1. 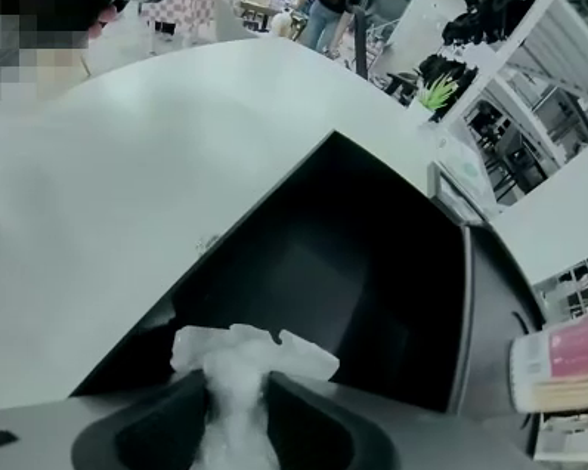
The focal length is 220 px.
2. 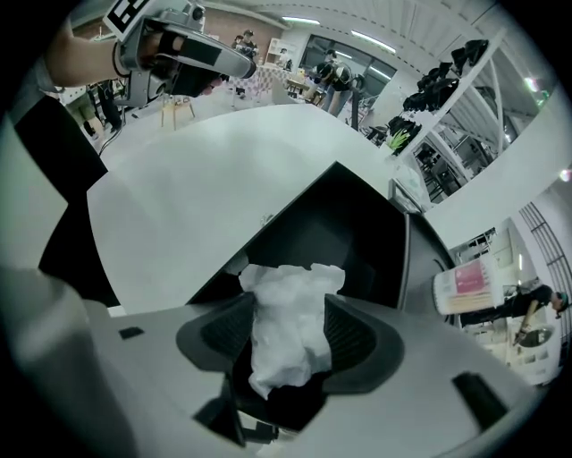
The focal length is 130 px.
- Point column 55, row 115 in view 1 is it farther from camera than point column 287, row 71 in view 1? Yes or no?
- No.
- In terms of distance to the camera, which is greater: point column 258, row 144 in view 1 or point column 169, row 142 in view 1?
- Point column 258, row 144 in view 1.
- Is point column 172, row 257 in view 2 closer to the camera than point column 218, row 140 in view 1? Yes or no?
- Yes.
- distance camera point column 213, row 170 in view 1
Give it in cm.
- 17.4cm.
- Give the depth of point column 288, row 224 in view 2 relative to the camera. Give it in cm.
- 16.7cm.
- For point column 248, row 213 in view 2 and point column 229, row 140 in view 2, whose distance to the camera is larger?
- Point column 229, row 140 in view 2.
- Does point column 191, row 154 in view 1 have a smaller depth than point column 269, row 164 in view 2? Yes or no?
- Yes.
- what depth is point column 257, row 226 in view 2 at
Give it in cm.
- 15.3cm.
